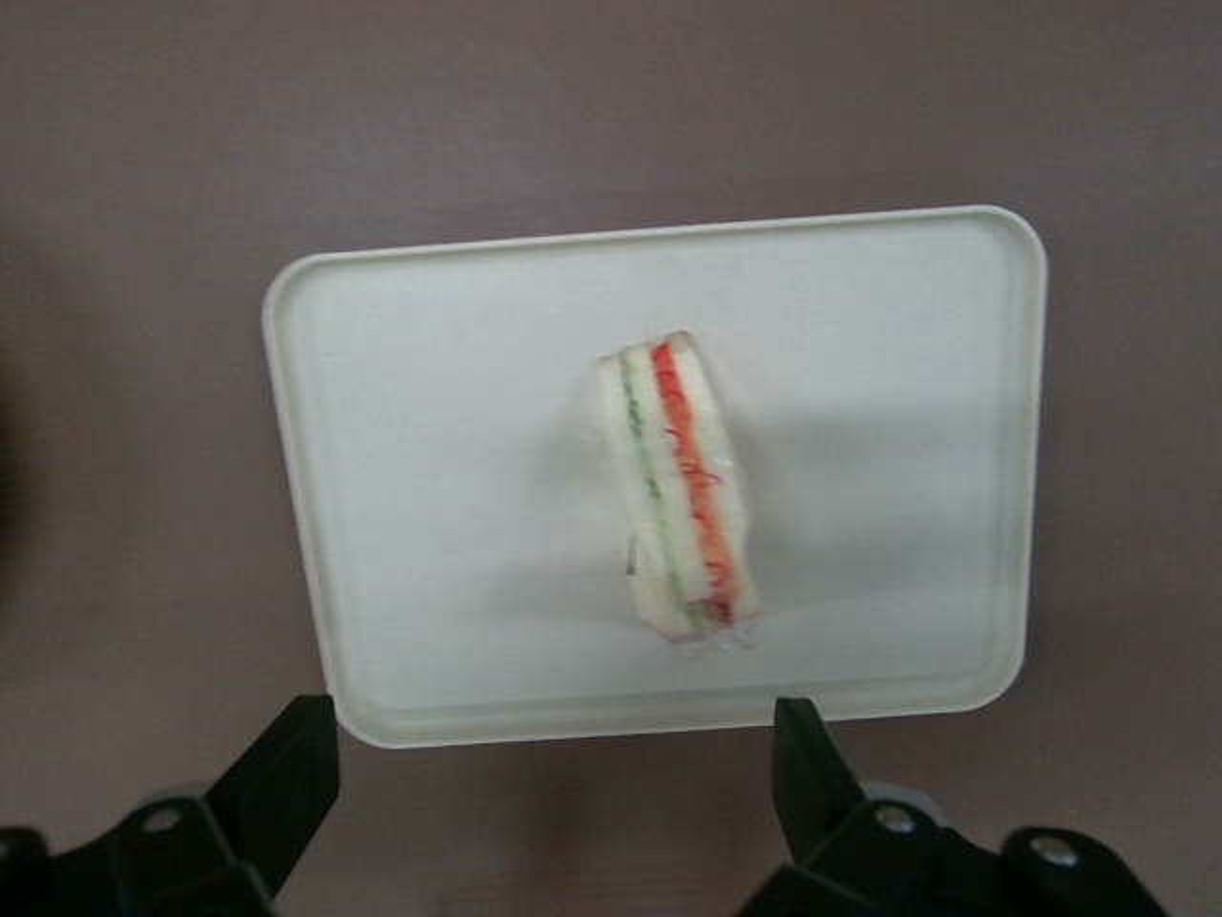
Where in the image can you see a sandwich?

x=676, y=490

